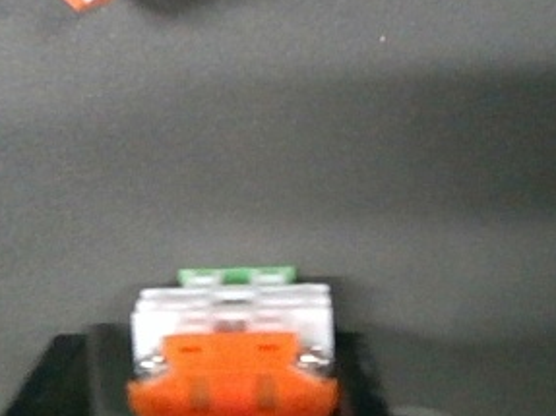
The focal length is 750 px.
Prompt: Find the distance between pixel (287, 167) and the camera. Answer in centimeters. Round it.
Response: 15 cm

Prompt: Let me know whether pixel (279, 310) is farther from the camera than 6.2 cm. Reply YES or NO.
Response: YES

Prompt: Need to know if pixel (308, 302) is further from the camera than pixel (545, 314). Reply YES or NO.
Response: NO

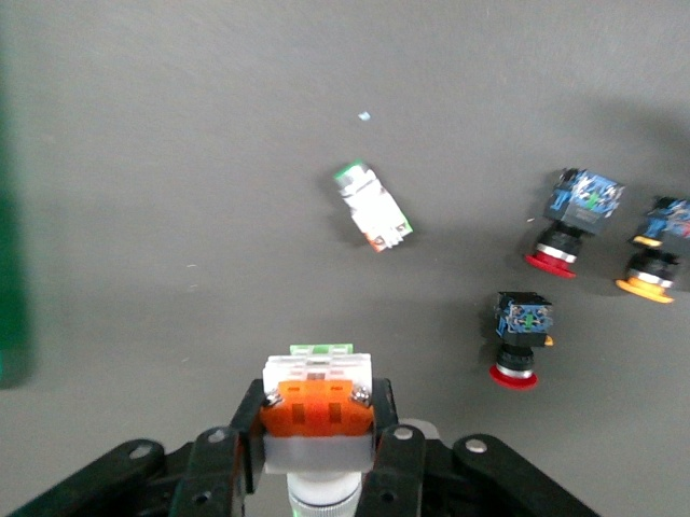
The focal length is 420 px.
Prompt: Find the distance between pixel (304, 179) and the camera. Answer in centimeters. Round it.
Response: 31 cm

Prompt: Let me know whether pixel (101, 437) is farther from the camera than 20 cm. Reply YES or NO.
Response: YES

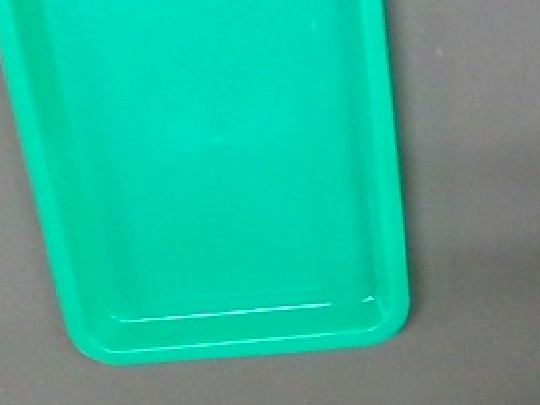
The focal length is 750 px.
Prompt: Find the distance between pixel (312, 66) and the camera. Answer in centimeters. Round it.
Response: 54 cm

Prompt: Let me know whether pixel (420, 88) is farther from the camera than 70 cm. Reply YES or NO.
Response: NO

